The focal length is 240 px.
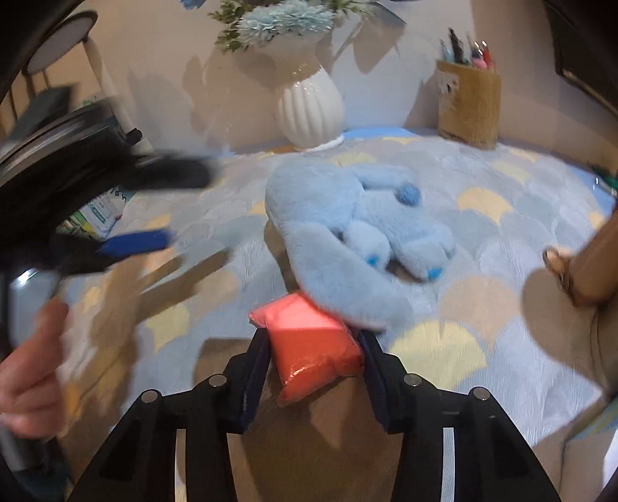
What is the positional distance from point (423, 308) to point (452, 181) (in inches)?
5.51

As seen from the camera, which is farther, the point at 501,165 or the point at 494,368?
the point at 501,165

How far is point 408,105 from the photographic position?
0.898 ft

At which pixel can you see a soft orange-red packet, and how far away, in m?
(309,344), 0.102 m

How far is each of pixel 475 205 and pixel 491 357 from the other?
12.8 cm

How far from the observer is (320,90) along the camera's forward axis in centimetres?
21.8

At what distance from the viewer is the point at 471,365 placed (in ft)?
0.319

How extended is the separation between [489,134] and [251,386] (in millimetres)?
355

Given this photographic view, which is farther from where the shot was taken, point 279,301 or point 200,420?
point 279,301

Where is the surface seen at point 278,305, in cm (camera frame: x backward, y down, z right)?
(-11.6, 1.6, -1.6)

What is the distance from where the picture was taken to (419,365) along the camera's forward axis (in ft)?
0.350

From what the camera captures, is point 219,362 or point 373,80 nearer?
point 219,362

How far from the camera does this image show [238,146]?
38.6cm

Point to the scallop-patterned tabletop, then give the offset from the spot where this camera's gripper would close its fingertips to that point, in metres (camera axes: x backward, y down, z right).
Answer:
(483, 247), offset (-0.007, -0.055, 0.121)

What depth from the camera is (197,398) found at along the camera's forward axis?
6.5cm

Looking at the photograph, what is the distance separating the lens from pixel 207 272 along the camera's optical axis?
0.609ft

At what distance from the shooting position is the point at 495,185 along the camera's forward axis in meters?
0.168

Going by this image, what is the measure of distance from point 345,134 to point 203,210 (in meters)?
0.227

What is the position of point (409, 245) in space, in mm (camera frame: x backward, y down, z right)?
(-123, -15, 54)

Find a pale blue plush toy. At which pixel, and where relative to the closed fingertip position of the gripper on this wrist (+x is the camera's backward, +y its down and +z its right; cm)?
(348,232), offset (0.6, -5.8, 1.8)

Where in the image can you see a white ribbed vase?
(311, 112)
